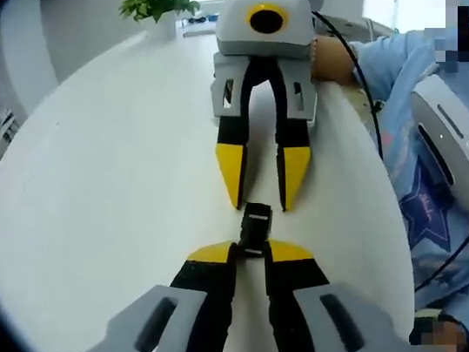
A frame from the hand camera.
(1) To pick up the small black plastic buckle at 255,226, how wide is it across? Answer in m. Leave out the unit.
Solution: 0.021
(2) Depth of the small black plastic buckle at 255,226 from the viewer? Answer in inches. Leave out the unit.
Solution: 5.1
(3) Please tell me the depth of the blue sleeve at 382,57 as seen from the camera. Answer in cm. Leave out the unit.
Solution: 21.4
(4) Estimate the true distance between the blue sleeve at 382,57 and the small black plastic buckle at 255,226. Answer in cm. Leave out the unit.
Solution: 32.2
